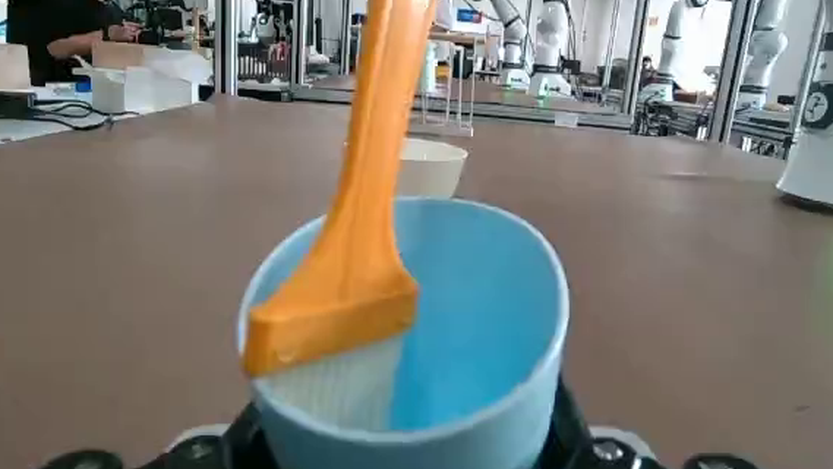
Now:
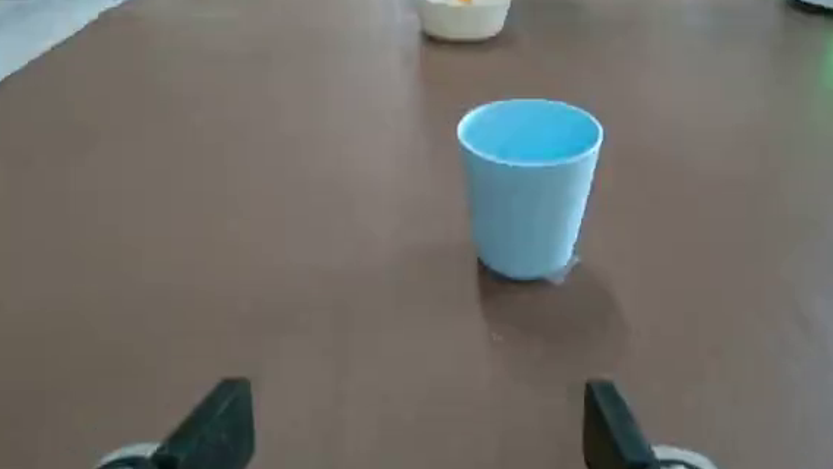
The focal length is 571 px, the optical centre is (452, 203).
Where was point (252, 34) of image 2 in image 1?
[138, 180]
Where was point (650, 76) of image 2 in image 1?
[641, 256]
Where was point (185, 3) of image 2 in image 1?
[81, 149]
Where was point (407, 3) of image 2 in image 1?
hidden
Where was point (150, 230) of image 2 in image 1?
out of view
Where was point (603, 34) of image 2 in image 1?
[578, 211]
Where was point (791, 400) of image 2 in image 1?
out of view
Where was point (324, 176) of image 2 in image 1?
[101, 358]
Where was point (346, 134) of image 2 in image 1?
[184, 296]
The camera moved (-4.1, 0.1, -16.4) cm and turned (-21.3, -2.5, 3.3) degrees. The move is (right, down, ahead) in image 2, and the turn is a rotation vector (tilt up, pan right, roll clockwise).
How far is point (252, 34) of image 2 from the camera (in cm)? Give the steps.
Match in image 1: (138, 180)
Lens distortion: small
Corrected for the turn = (138, 180) rotated by (21.3, 2.5, -3.3) degrees = (139, -24)
Disparity in x = 139 - 252 = -113 px
Pixels from centre = 139 - 452 = -313 px
Depth = (focal length · move right - pixels from centre · move ahead) / disparity = (571 · (-4.1) - (-313) · (-16.4)) / (-113) = (-2341.1 - 5133.2) / (-113) = -7474.3 / (-113) = 66.1 cm
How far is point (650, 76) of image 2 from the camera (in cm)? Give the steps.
Match in image 1: (641, 256)
Lens distortion: small
Corrected for the turn = (641, 256) rotated by (21.3, 2.5, -3.3) degrees = (674, 26)
Disparity in y = 26 - 76 = -50 px
Pixels from centre = 26 - 203 = -177 px
Depth = (focal length · move down - pixels from centre · move ahead) / disparity = (571 · 0.1 - (-177) · (-16.4)) / (-50) = (57.1 - 2902.8) / (-50) = -2845.7 / (-50) = 56.9 cm
